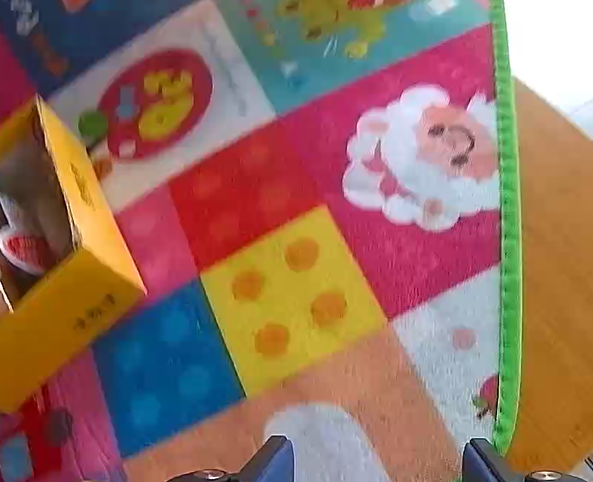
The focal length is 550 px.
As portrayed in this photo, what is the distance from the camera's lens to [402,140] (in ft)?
1.091

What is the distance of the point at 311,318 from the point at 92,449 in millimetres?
165

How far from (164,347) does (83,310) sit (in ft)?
0.210

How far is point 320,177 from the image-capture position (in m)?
0.341

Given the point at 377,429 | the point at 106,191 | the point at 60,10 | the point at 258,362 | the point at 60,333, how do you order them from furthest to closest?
the point at 60,10
the point at 106,191
the point at 60,333
the point at 258,362
the point at 377,429

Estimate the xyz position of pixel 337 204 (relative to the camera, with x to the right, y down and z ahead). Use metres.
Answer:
(0.024, -0.022, 0.326)

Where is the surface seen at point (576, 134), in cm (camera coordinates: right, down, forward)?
(16.0, -6.7, 29.3)

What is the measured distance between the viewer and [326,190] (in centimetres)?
33.4

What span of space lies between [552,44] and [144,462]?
1.085 m

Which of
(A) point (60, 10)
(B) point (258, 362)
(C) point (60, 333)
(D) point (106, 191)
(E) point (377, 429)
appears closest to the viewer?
(E) point (377, 429)

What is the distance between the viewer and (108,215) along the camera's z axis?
0.391 meters

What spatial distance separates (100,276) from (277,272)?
11.3 centimetres

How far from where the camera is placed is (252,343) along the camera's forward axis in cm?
30.2

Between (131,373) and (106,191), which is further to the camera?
(106,191)

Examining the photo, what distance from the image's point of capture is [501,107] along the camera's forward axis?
320 mm

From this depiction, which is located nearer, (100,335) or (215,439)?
(215,439)

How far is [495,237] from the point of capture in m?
0.279

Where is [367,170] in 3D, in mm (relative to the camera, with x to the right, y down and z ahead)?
(42, -42, 331)

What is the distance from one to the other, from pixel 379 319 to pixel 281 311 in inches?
2.22

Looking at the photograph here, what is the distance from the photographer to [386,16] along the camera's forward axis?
39.9 centimetres

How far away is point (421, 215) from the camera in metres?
0.302

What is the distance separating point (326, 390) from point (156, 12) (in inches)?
16.51

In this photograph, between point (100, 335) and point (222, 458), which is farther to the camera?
point (100, 335)
